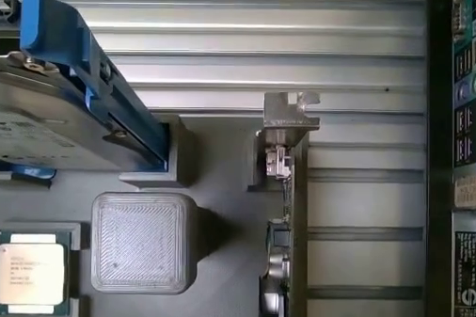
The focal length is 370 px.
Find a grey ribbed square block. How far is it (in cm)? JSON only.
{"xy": [143, 243], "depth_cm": 10.2}
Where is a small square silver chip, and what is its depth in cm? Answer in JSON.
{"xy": [32, 273], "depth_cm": 22.6}
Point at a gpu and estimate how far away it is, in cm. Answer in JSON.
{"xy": [289, 261], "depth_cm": 16.9}
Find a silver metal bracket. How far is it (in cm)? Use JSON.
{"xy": [289, 119], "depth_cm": 12.4}
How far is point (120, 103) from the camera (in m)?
0.14
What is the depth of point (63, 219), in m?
0.24
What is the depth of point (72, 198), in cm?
24.3
